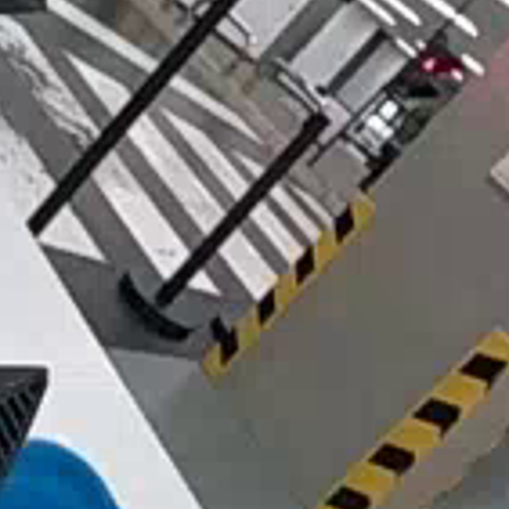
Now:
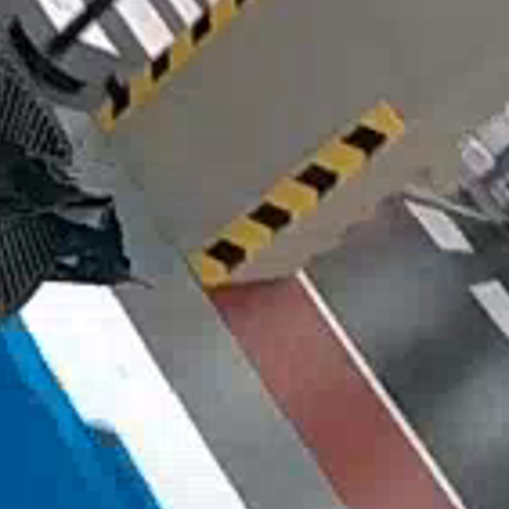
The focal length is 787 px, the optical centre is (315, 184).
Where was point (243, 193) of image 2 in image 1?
[362, 436]
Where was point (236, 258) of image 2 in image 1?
[359, 506]
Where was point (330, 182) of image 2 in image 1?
[452, 416]
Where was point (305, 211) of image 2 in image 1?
[428, 449]
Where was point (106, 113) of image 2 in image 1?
[214, 360]
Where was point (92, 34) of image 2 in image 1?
[198, 279]
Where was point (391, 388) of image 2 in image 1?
out of view
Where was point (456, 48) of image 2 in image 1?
out of view
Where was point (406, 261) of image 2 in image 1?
out of view
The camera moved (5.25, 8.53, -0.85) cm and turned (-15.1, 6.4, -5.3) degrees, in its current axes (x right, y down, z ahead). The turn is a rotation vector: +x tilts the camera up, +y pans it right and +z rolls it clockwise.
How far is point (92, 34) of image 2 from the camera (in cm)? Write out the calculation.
In image 1: (198, 279)
Lens distortion: small
Corrected for the turn = (198, 279) rotated by (15.1, -6.4, 5.3) degrees = (106, 54)
Shift in y = 54 - 34 = 20 px
Pixels from centre = 54 - 184 = -130 px
Depth = (focal length * move down - pixels from centre * move ahead) / shift = (787 * 8.53 - (-130) * (-0.85)) / 20 = (6713.11 - 110.5) / 20 = 6602.61 / 20 = 330.1 cm
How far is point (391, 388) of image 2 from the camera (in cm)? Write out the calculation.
In image 1: out of view, so can't triangulate
Depth by eye ≈ 333.3 cm
